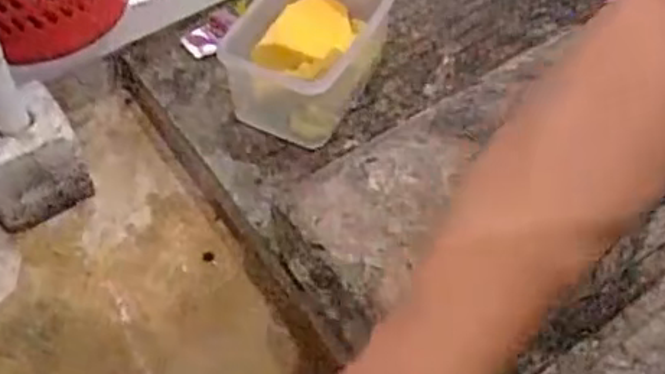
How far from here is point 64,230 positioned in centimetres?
85.6

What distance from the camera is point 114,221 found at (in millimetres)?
861

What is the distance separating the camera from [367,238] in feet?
2.067

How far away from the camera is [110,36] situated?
0.936 meters

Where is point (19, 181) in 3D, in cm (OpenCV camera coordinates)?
(-30.9, -0.6, 80.3)

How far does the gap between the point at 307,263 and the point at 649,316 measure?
0.970 feet

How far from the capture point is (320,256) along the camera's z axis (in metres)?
0.633

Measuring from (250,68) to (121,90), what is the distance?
237 millimetres

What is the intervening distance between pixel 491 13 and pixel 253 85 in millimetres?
315

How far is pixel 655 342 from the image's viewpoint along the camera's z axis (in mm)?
678

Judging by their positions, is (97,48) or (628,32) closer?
(628,32)

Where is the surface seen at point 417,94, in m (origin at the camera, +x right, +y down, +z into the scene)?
(0.093, -0.101, 0.878)

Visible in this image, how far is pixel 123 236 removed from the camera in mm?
849

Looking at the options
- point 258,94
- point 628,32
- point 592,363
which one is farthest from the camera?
point 258,94

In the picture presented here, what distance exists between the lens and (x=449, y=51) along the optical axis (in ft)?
2.964

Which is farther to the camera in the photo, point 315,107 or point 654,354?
point 315,107

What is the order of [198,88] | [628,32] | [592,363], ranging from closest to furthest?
[628,32]
[592,363]
[198,88]

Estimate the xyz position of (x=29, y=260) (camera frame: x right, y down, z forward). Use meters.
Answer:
(-0.310, 0.075, 0.834)

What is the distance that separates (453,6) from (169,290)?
456 mm

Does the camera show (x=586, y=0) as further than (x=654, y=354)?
Yes

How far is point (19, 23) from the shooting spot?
86.6 cm

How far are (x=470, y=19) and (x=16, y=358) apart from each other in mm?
601

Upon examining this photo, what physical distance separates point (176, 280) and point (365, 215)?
0.273 meters
